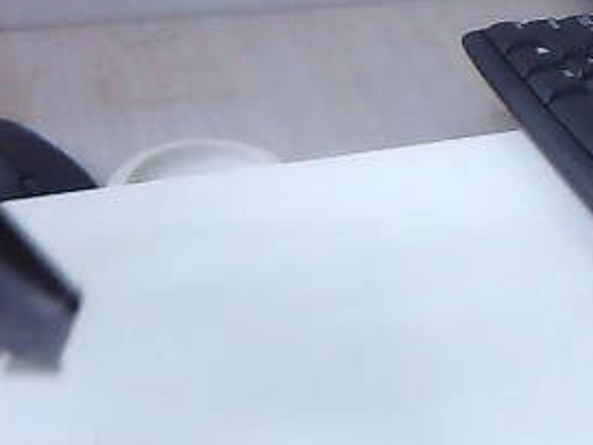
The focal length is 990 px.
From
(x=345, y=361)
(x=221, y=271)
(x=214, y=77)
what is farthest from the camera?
(x=214, y=77)

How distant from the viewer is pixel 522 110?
427 mm

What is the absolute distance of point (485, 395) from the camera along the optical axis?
0.310 meters

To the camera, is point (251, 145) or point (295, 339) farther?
point (251, 145)

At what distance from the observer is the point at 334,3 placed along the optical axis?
25.75 inches

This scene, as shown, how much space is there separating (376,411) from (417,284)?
64 mm

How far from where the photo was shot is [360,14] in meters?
0.646

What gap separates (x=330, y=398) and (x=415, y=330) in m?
0.043

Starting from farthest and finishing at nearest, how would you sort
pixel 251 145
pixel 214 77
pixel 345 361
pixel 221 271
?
pixel 214 77 → pixel 251 145 → pixel 221 271 → pixel 345 361

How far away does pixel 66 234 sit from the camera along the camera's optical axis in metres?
0.383

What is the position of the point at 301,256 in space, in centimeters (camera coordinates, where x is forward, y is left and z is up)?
(37.1, -0.2, -1.3)

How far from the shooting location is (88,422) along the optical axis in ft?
1.009

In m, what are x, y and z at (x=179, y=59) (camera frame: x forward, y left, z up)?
(0.596, 0.065, 0.092)

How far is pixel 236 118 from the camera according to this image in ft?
1.785

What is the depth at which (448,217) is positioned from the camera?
38.8 cm

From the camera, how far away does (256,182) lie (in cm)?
41.0

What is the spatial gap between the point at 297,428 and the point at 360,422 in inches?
0.77

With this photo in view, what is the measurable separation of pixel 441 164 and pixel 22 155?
0.183 metres

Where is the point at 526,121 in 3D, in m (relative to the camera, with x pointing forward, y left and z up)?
(0.425, -0.099, 0.044)

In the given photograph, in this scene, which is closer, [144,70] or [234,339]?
[234,339]

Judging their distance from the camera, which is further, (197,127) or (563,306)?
(197,127)

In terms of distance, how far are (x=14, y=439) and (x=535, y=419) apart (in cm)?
15.6

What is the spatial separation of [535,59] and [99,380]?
244mm
